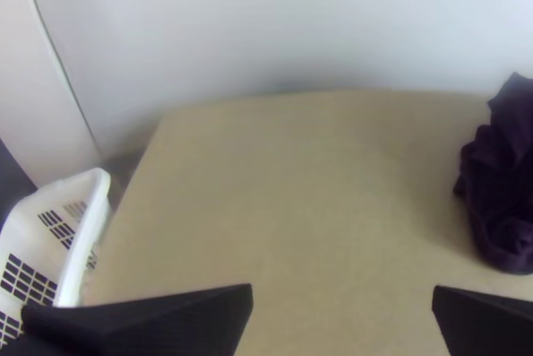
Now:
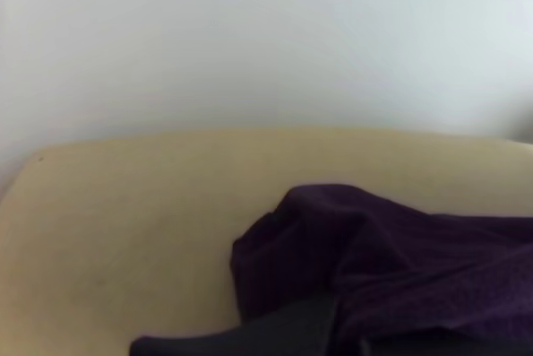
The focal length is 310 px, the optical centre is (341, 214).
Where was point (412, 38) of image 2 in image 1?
[456, 15]
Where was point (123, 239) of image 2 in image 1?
[252, 166]
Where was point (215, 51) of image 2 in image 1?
[301, 33]
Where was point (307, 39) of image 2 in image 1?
[371, 21]
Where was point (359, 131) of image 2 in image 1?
[412, 93]
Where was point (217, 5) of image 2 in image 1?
[298, 0]
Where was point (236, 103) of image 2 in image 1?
[321, 70]
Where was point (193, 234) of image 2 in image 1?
[298, 161]
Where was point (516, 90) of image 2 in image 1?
out of view
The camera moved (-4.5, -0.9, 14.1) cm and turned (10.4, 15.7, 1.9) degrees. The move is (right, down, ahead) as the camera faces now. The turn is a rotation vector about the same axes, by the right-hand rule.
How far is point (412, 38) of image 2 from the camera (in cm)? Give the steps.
In image 1: (456, 15)
Lens distortion: too large to triangulate
Depth by eye ≈ 39.3 cm
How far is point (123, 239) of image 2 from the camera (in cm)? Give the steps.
In image 1: (252, 166)
Lens distortion: too large to triangulate
Depth by eye ≈ 18.7 cm
